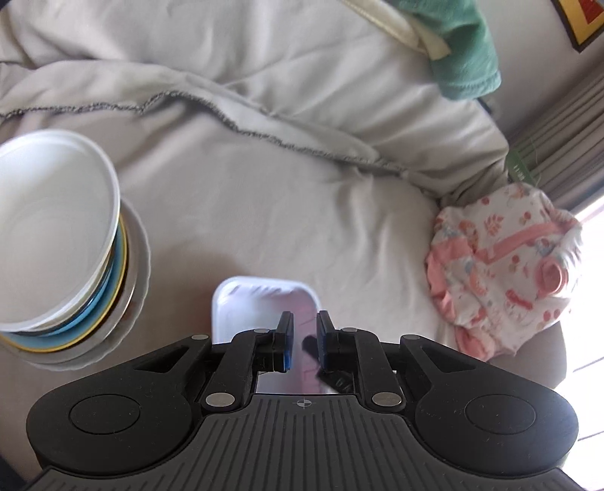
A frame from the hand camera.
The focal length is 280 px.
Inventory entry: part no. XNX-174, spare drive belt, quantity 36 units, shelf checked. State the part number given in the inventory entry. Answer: The part number is XNX-174.
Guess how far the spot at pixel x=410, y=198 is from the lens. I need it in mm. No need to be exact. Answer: about 618 millimetres
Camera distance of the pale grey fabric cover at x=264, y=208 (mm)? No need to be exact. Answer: about 371 millimetres
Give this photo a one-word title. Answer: Gripper
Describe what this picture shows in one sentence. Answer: A dark gripper is held over a white plastic tray on a pale grey fabric surface, with a stack of round dishes on the left and a pink printed garment on the right.
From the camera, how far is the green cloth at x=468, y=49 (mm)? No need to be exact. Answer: about 325 millimetres
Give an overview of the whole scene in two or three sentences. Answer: The view looks down on a soft surface covered in pale grey fabric, with a black gripper at the bottom edge. Stacked round containers sit on the left, a small rectangular tray lies near the gripper, and a patterned pink and white garment is bunched up on the right. A green cloth hangs near the top, and bright light comes in at the right edge.
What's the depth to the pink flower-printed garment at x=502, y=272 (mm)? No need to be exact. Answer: about 530 millimetres
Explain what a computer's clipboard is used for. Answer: A clipboard temporarily holds copied or cut data so that it can be pasted somewhere else.
